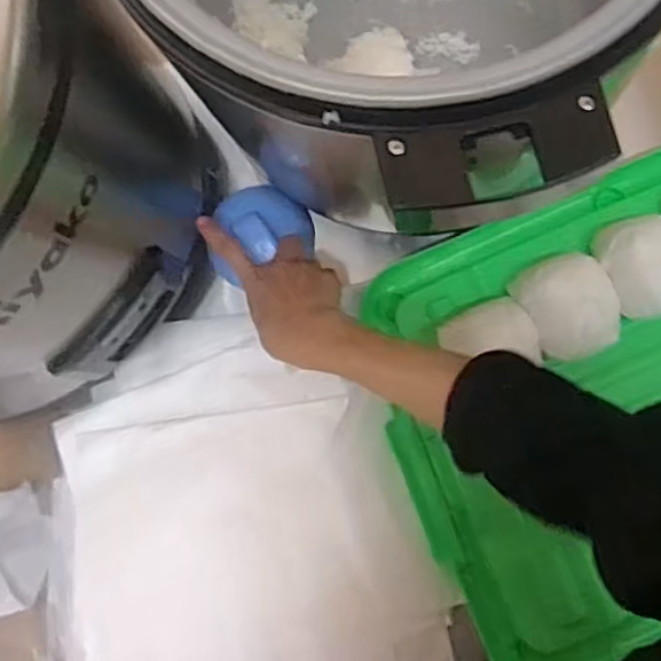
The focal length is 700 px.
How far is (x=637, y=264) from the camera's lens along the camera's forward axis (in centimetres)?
55.9

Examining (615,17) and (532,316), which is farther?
(532,316)

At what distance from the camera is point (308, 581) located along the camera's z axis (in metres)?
0.629

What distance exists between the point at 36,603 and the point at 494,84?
558 mm

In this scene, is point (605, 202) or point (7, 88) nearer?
point (7, 88)

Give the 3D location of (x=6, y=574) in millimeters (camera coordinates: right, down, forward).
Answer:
(-252, 184, 652)

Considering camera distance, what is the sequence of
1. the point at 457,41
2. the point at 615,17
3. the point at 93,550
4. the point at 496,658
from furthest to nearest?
the point at 93,550
the point at 496,658
the point at 457,41
the point at 615,17

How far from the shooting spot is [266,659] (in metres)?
0.632

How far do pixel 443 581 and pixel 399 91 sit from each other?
408 millimetres

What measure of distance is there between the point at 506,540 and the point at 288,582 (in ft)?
0.601

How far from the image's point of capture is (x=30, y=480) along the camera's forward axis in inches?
26.71

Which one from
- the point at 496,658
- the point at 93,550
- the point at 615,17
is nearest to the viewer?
the point at 615,17

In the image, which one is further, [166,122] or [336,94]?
[166,122]

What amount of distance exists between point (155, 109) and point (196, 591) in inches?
15.64

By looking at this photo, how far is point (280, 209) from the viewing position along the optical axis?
61.6cm

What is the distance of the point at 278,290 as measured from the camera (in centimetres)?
54.8

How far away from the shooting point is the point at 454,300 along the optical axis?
627mm

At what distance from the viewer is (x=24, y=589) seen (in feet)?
2.145

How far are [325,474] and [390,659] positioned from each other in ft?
0.478

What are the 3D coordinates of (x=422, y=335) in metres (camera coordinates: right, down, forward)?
(0.084, 0.000, 0.626)

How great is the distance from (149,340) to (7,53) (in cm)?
36.9

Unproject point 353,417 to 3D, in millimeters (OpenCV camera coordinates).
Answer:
(23, 66, 604)

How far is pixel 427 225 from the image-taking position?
51.6 centimetres
